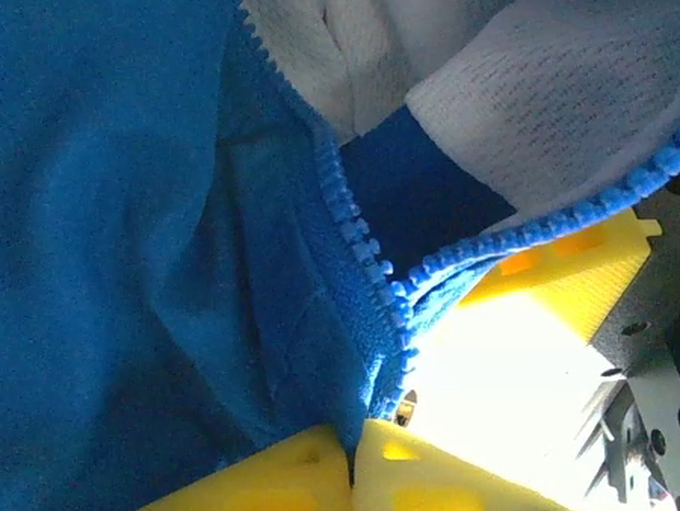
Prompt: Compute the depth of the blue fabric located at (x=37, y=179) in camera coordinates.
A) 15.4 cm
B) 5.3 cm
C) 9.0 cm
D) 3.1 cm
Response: C)

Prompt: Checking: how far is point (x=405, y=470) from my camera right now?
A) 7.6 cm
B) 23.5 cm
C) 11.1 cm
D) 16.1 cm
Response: A)

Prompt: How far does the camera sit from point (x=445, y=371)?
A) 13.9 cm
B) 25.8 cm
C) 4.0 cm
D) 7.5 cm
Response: A)

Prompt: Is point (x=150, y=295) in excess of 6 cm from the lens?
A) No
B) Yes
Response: B)

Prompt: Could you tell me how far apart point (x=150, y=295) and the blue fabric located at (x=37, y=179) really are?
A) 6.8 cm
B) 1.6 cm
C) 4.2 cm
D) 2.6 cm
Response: D)

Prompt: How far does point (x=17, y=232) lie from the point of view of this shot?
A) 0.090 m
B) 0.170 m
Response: A)

